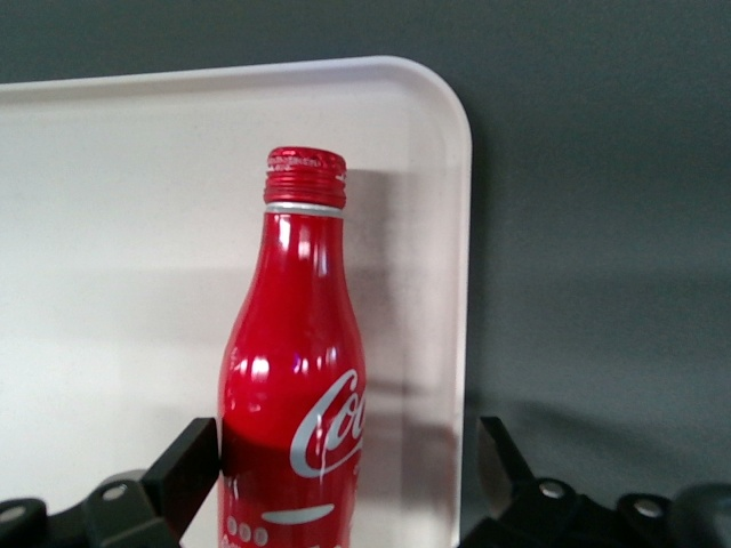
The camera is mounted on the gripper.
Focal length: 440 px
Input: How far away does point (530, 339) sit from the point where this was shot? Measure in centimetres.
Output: 17.9 centimetres
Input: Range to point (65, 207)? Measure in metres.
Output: 0.220 metres
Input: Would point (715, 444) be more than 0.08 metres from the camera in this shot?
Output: Yes
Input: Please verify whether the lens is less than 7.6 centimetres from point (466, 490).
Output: No
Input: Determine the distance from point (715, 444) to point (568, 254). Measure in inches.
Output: 3.6 inches
